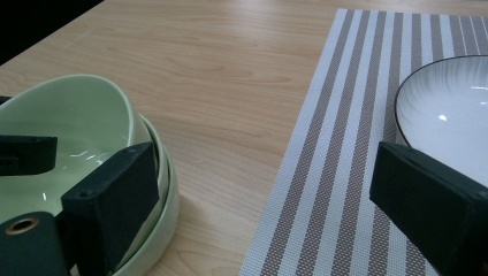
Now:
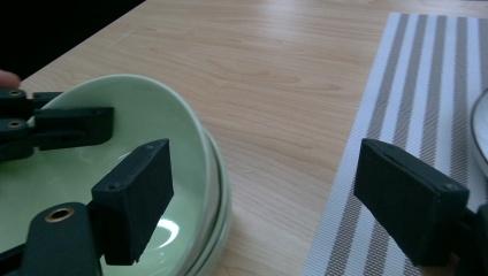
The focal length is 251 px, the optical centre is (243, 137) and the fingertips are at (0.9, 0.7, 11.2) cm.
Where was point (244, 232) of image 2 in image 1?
[196, 218]
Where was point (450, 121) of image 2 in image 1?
[384, 105]
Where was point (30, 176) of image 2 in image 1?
out of view
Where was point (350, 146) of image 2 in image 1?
[296, 132]
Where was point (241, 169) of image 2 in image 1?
[195, 160]
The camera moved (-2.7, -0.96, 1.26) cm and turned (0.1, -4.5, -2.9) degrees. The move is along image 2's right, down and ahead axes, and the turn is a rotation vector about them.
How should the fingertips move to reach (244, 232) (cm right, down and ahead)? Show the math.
In image 1: (196, 218)
Lens distortion: small
With the camera's turn undone = (196, 218) rotated by (-0.1, 4.5, 2.9) degrees = (212, 216)
Parallax in x = 212 - 244 = -32 px
Pixels from centre = 212 - 243 = -31 px
Depth = (focal length · move right - pixels from centre · move ahead) / parallax = (251 · (-2.7) - (-31) · 1.26) / (-32) = (-677.7 - (-39.06)) / (-32) = -638.64 / (-32) = 20.0 cm
Right of the camera = (x - centre x) · depth / focal length = (244 - 243) · 20.0 / 251 = 0.1 cm
Down from the camera = (y - centre y) · depth / focal length = (232 - 137) · 20.0 / 251 = 7.6 cm
From the fingertips = (right, down, depth) - fingertips = (0.1, 7.6, 20.0) - (0.9, 0.7, 11.2) = (-0.8, 6.9, 8.8) cm
Between the fingers? no
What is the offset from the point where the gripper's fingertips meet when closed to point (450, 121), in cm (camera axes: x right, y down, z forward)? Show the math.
In image 1: (384, 105)
Lens distortion: small
With the camera's turn undone = (384, 105) rotated by (-0.1, 4.5, 2.9) degrees = (413, 112)
Parallax in x = 413 - 450 = -37 px
Pixels from centre = 413 - 243 = 170 px
Depth = (focal length · move right - pixels from centre · move ahead) / parallax = (251 · (-2.7) - 170 · 1.26) / (-37) = (-677.7 - 214.2) / (-37) = -891.9 / (-37) = 24.1 cm
Right of the camera ≈ 20.1 cm
Down from the camera ≈ -1.6 cm
From the fingertips = (right, down, depth) - fingertips = (20.1, -1.6, 24.1) - (0.9, 0.7, 11.2) = (19.2, -2.3, 12.9) cm
Between the fingers? no
